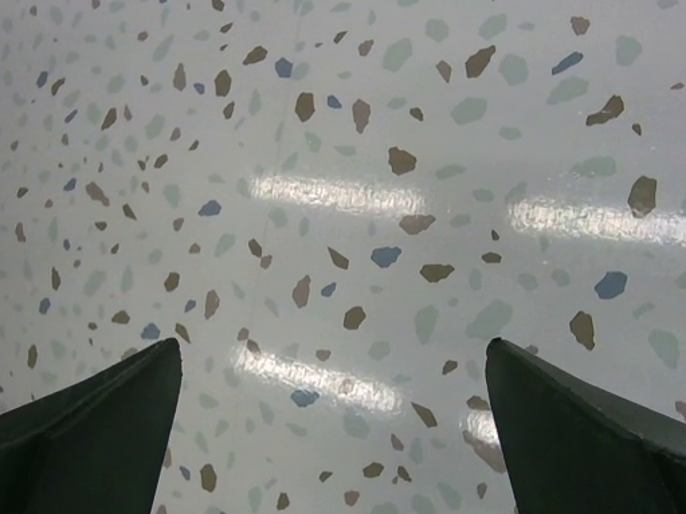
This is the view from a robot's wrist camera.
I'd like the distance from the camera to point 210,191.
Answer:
Estimated at 37.2 cm.
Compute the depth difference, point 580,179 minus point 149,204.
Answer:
Approximately -12.2 cm.
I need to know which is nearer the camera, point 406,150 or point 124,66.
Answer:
Point 406,150 is in front.
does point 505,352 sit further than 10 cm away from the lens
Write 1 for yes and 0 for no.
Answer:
1
